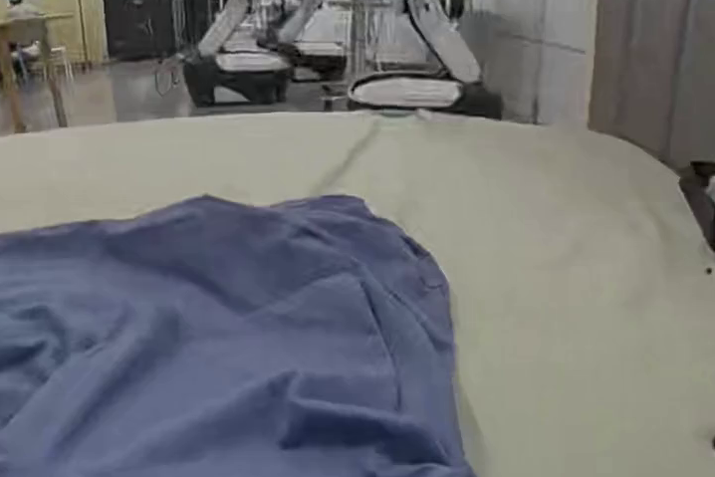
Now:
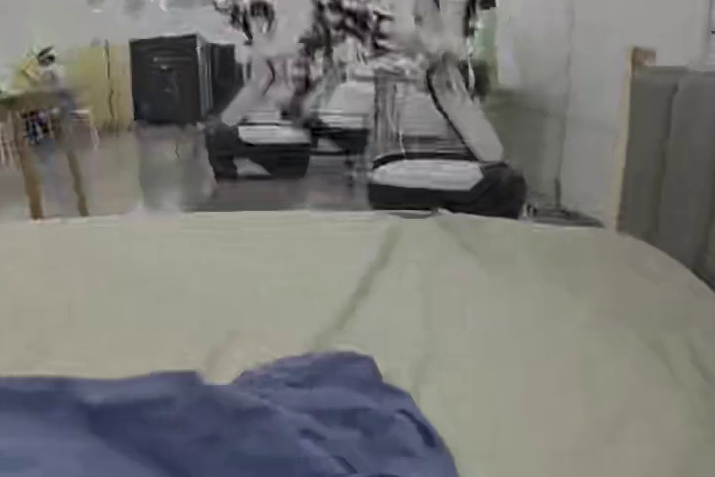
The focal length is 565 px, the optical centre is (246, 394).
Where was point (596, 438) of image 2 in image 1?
[564, 261]
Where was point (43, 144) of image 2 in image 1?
[20, 81]
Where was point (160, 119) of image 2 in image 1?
[135, 55]
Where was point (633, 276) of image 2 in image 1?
[600, 160]
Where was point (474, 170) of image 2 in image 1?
[452, 88]
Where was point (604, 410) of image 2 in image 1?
[570, 244]
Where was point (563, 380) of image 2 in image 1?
[532, 224]
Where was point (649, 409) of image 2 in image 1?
[611, 246]
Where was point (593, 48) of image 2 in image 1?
out of view
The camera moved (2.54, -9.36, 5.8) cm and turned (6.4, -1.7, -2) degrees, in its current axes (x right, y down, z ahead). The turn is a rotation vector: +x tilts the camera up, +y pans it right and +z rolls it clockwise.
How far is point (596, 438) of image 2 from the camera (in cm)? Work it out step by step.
Same point in image 1: (564, 261)
Lens distortion: too large to triangulate
Depth: about 38.9 cm
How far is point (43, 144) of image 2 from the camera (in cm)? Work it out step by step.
Same point in image 1: (20, 81)
Lens distortion: too large to triangulate
Depth: about 611.7 cm
